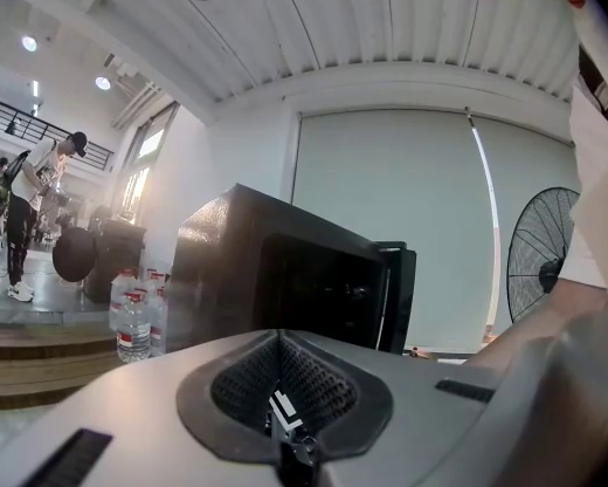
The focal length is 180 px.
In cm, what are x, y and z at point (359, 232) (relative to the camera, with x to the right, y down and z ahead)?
(47.6, -9.5, 150.7)

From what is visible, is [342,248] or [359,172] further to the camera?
[359,172]

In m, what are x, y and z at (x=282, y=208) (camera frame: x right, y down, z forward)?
(-0.022, -0.037, 0.184)

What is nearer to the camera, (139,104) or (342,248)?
(342,248)

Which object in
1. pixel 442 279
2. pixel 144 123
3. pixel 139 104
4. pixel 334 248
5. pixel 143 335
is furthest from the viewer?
pixel 144 123

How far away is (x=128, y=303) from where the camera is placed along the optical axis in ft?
2.96

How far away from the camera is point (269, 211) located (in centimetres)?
17.1

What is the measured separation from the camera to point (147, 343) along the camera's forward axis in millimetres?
954

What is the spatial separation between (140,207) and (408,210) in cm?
461.1

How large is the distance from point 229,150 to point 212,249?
212.7 centimetres

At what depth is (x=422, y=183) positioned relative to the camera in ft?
4.62

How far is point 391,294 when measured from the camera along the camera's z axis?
38.4 cm

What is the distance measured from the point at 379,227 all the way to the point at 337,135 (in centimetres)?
105.4

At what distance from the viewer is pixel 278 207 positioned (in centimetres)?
18.1

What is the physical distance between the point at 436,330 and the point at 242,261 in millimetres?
1712

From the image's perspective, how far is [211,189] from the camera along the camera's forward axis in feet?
5.91

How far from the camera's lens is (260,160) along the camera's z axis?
1.64m

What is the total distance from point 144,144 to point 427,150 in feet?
21.85

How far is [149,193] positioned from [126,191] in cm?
263.3

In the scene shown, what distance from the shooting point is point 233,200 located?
0.14m

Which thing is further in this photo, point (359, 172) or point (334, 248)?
point (359, 172)

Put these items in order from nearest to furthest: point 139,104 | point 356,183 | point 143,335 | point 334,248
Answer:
point 334,248
point 143,335
point 356,183
point 139,104

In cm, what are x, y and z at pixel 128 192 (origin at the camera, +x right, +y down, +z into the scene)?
(-479.3, -145.7, 340.8)
